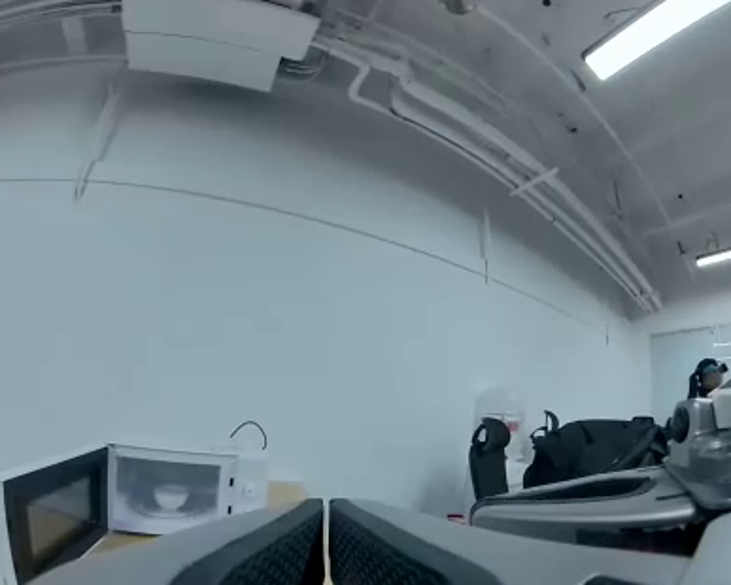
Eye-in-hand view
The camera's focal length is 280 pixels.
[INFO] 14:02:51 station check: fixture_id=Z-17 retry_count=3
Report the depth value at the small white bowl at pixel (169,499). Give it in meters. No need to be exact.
0.5 m
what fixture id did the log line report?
The log line reports fixture id Z-17.
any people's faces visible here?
No, there are no faces in view.
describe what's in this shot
A wrist or gripper camera looks up past two dark gripper fingers at a pale wall, with an open microwave at lower left, black bags at right, and pipes and lights overhead.
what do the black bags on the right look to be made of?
Fabric, probably nylon or similar.
